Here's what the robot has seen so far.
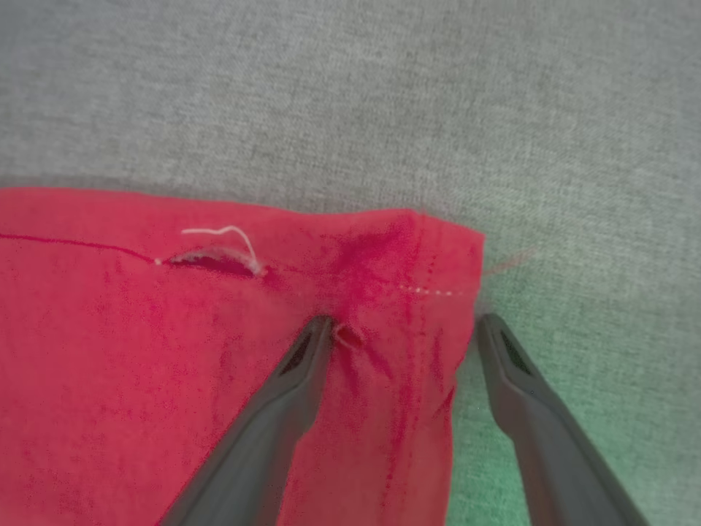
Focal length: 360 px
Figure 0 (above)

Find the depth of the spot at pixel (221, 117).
4.6 inches
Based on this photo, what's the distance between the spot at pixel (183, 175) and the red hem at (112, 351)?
2.1 inches
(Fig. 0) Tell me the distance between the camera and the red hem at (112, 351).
4.2 inches
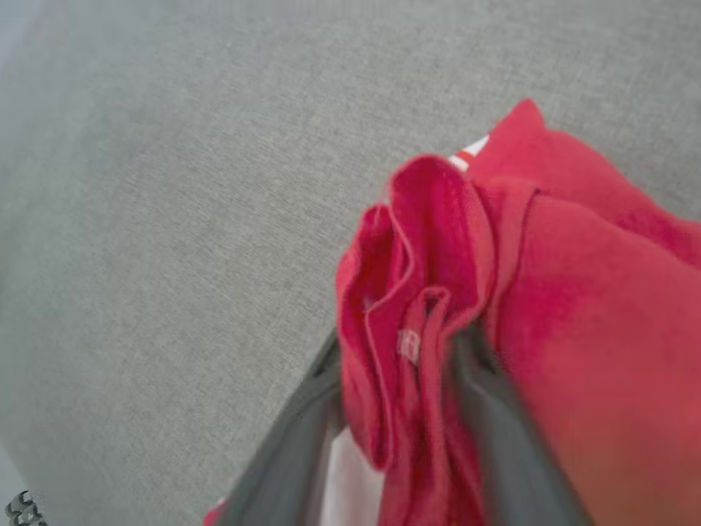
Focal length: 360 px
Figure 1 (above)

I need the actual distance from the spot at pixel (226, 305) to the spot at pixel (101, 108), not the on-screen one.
7.2 inches
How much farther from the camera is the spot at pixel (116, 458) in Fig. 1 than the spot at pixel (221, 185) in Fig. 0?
2.2 inches
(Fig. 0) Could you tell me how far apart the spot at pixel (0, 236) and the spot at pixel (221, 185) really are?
2.6 inches
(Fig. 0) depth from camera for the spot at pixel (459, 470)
3.9 inches
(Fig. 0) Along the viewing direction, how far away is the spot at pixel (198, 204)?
4.3 inches
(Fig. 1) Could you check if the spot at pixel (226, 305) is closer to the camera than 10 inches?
yes
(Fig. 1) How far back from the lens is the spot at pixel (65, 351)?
8.0 inches
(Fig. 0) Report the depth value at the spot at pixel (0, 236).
4.5 inches
